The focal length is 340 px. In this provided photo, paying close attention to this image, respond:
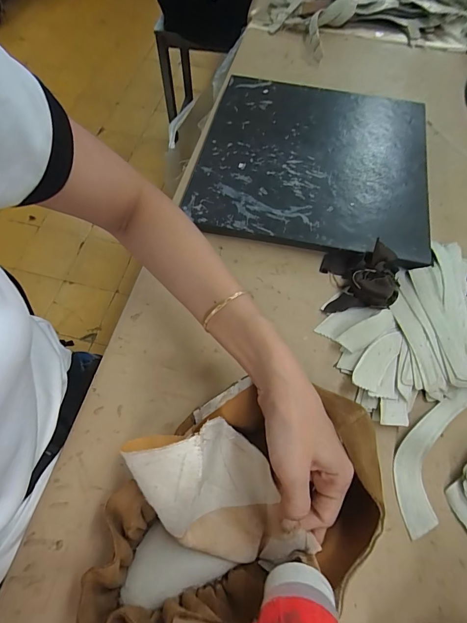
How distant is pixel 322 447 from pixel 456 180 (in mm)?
458

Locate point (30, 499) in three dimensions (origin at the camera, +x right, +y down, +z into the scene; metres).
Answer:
(-0.184, 0.170, 0.310)

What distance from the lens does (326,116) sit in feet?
1.684

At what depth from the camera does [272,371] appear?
0.255 m

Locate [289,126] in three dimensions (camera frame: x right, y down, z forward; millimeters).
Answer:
(81, -269, 498)

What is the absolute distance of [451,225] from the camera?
453 millimetres

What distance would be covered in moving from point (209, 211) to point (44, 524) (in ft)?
1.187

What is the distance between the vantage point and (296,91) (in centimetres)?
54.2

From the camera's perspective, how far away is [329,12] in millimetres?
636

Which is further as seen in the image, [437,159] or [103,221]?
[437,159]

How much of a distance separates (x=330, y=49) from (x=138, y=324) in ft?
2.029

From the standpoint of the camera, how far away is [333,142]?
19.04 inches

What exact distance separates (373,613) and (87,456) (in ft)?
0.914

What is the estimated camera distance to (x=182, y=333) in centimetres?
38.2

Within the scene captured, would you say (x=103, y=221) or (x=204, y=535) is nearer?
(x=204, y=535)

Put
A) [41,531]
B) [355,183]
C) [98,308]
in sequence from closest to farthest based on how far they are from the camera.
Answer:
1. [41,531]
2. [355,183]
3. [98,308]

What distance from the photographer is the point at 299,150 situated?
1.571 ft

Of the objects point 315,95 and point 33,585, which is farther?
point 315,95

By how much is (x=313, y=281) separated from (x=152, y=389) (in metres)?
0.222

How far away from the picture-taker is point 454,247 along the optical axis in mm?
423

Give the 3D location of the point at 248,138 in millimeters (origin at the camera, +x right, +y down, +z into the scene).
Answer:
(22, -246, 487)

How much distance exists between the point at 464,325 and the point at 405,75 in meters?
0.498

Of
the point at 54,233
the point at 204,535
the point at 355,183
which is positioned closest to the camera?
the point at 204,535
